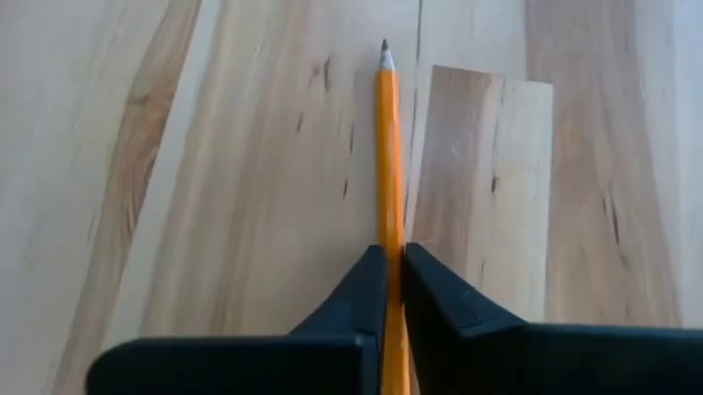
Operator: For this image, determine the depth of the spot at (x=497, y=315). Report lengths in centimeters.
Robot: About 6.3cm
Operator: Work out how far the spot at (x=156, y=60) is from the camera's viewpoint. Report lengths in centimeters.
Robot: About 10.6cm
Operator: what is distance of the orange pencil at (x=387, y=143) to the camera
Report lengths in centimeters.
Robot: About 9.7cm
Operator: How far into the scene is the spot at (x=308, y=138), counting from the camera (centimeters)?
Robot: About 9.8cm
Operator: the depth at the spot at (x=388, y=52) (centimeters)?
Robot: About 10.1cm
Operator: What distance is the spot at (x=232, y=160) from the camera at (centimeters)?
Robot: About 9.6cm
